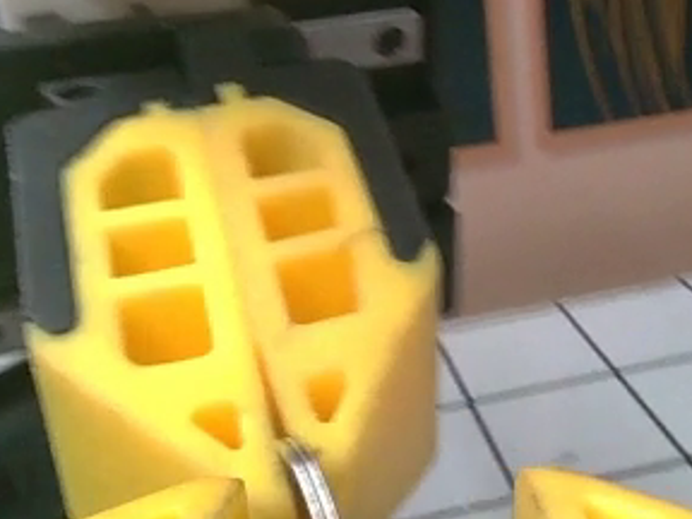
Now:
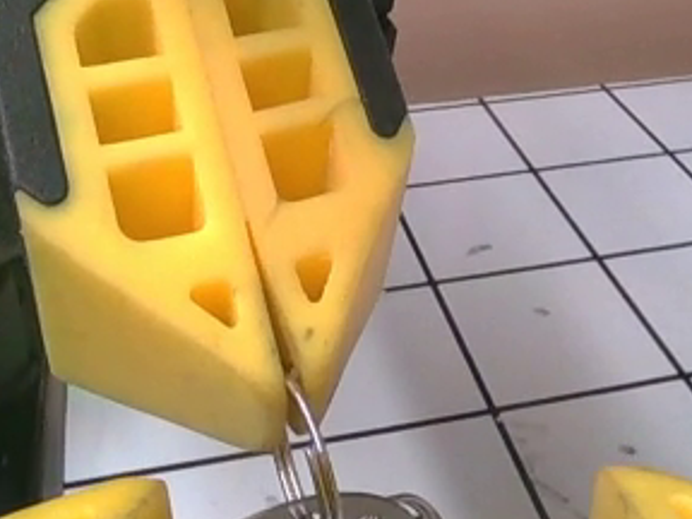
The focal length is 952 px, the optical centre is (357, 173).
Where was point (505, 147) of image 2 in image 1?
[585, 350]
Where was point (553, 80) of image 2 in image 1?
[633, 277]
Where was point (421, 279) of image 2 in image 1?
[509, 495]
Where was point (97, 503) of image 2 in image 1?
on the gripper
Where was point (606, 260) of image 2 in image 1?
out of view
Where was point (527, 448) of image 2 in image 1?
out of view
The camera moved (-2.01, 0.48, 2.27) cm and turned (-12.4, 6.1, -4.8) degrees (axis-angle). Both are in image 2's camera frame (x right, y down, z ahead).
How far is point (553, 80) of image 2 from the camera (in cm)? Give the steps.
Match in image 1: (633, 277)
Lens distortion: small
Corrected for the turn = (633, 277) rotated by (12.4, -6.1, 4.8) degrees = (524, 88)
Shift in x = 524 - 553 = -29 px
Pixels from centre = 524 - 357 = 167 px
Depth = (focal length · move right - pixels from centre · move ahead) / shift = (952 · (-2.01) - 167 · 2.27) / (-29) = (-1913.52 - 379.09) / (-29) = -2292.61 / (-29) = 79.1 cm
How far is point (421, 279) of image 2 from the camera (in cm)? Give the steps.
Match in image 1: (509, 495)
Lens distortion: small
Corrected for the turn = (509, 495) rotated by (12.4, -6.1, 4.8) degrees = (384, 283)
Shift in x = 384 - 421 = -37 px
Pixels from centre = 384 - 357 = 27 px
Depth = (focal length · move right - pixels from centre · move ahead) / shift = (952 · (-2.01) - 27 · 2.27) / (-37) = (-1913.52 - 61.29) / (-37) = -1974.81 / (-37) = 53.4 cm
